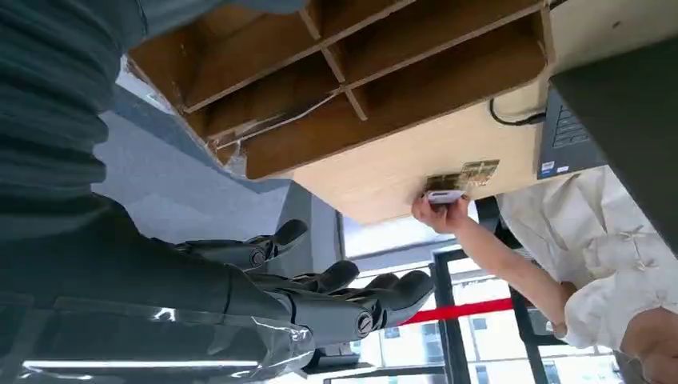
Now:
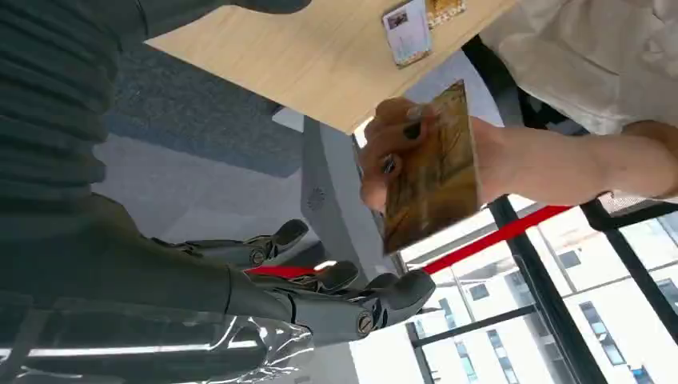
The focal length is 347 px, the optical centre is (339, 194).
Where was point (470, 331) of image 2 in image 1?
[377, 376]
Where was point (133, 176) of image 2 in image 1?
[108, 150]
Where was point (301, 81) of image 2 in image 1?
[348, 190]
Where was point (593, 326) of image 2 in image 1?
out of view
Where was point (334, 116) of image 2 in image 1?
[357, 212]
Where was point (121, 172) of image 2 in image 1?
[97, 143]
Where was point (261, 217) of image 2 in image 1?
[218, 218]
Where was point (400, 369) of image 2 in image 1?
out of view
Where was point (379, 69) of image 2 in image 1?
[408, 195]
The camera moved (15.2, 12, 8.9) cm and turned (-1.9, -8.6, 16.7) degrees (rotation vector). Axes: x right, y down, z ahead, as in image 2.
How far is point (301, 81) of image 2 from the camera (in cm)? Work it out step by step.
Match in image 1: (348, 190)
Lens distortion: small
Without the rotation = (348, 190) rotated by (1.9, 8.6, -16.7) degrees = (397, 168)
Shift in x = 397 - 301 = 96 px
Pixels from centre = 397 - 339 = 58 px
Depth = (focal length * move right - pixels from centre * move ahead) / shift = (347 * 15.2 - 58 * 8.9) / 96 = (5274.4 - 516.2) / 96 = 4758.2 / 96 = 49.6 cm
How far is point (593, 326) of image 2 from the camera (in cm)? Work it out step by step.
Match in image 1: out of view, so can't triangulate
Estimated depth: about 276.2 cm
